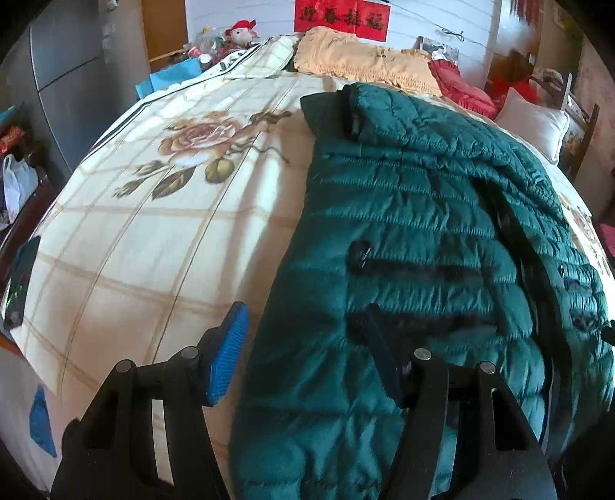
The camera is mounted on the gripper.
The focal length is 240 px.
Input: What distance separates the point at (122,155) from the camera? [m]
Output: About 0.321 m.
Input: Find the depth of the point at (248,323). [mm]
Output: About 160 mm.
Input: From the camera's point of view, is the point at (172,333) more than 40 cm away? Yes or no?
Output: No.
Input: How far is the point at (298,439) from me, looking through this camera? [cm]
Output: About 9.3 cm.
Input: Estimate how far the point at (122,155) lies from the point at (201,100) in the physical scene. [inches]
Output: About 10.2 in.
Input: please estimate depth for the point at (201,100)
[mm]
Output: About 464 mm.
